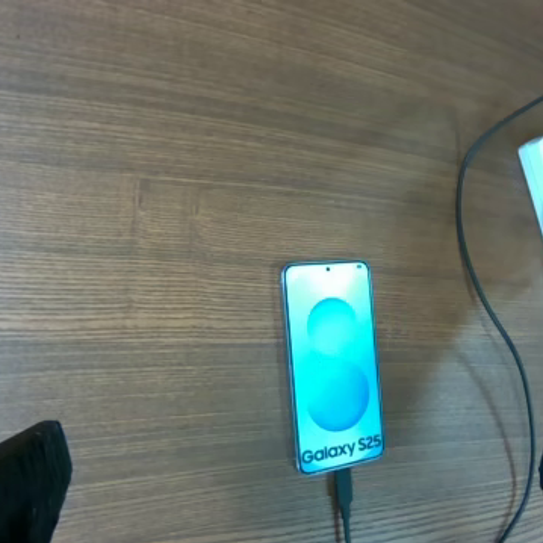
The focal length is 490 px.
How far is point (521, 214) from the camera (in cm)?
46.2
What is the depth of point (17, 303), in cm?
27.5
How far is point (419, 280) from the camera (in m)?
0.401
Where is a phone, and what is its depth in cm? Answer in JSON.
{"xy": [328, 297], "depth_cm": 35.4}
